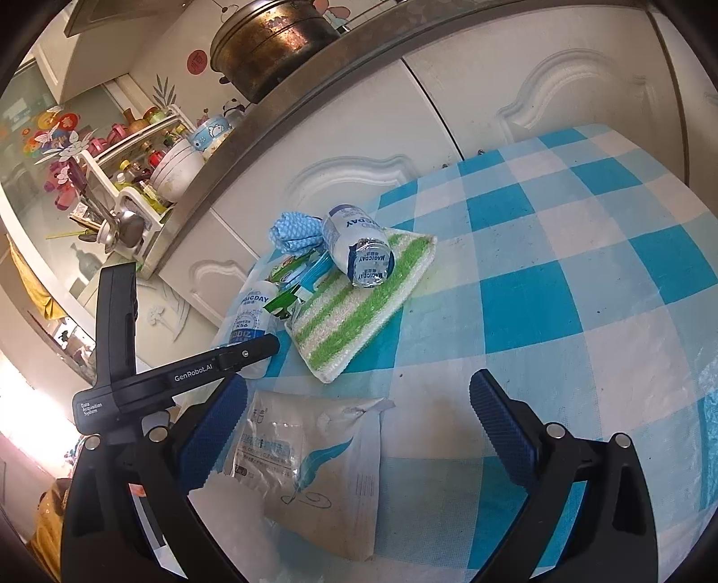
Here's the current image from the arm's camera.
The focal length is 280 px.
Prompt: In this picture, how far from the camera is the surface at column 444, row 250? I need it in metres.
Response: 0.214 m

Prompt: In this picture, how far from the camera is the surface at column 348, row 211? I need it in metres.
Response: 0.209 m

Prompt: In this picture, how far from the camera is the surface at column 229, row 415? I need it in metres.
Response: 0.089 m

